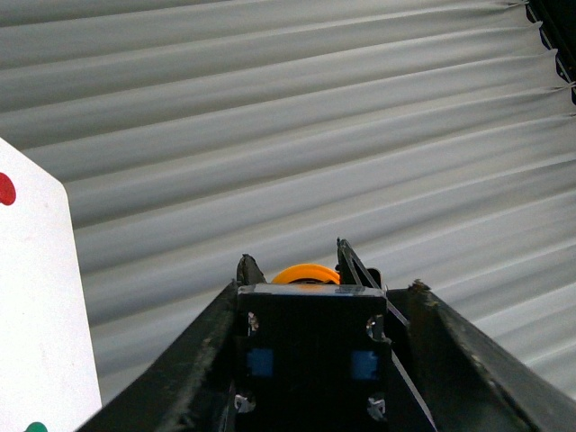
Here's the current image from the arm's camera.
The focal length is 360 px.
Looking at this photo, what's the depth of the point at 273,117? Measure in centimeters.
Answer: Depth: 106.1 cm.
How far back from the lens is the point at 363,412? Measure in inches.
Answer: About 3.4 in from the camera.
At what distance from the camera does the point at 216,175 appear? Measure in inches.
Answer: 39.6 in, roughly.
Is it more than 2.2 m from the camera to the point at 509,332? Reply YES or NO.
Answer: NO
